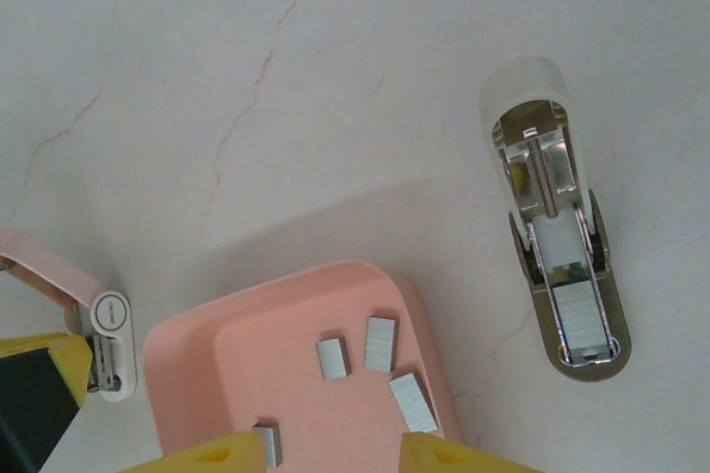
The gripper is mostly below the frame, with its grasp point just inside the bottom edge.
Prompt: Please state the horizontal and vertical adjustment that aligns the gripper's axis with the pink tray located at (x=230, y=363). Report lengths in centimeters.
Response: 5.2 cm left, 7.3 cm down

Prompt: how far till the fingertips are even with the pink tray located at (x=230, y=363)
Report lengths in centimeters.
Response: 13.1 cm

